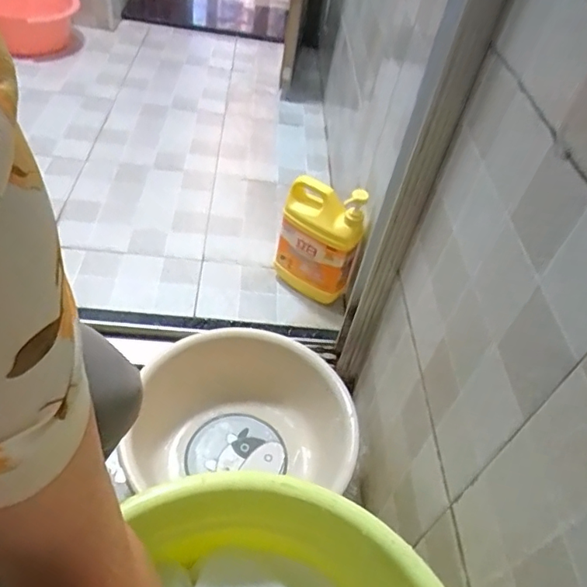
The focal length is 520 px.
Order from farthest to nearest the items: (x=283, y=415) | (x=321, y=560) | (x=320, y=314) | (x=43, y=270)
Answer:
(x=320, y=314), (x=283, y=415), (x=321, y=560), (x=43, y=270)

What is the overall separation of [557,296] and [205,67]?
5.493 feet

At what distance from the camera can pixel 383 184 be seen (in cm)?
120.8

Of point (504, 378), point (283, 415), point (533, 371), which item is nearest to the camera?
point (533, 371)

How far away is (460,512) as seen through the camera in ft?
1.554

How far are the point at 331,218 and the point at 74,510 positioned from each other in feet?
2.267

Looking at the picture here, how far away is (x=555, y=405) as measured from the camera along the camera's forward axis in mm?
353

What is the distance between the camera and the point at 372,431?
0.789m

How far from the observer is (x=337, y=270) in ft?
3.045

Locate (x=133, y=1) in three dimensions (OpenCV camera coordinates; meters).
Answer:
(-0.653, -1.191, 2.137)

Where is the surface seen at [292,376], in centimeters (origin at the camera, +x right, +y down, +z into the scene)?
(-0.2, 12.7, 79.9)

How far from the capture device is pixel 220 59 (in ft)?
6.050

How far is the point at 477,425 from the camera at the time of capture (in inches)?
18.16

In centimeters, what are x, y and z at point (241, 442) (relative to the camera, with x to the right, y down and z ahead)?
(-8.1, 22.9, 81.0)

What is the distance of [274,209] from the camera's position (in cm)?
115.0

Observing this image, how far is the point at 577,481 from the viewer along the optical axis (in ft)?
1.064

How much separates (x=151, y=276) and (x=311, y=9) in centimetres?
170.4

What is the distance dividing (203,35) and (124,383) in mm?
1788

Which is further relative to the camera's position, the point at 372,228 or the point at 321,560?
the point at 372,228

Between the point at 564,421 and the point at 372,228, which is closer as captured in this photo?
the point at 564,421

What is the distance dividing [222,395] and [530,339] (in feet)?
1.812

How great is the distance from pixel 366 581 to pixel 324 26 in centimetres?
187.2
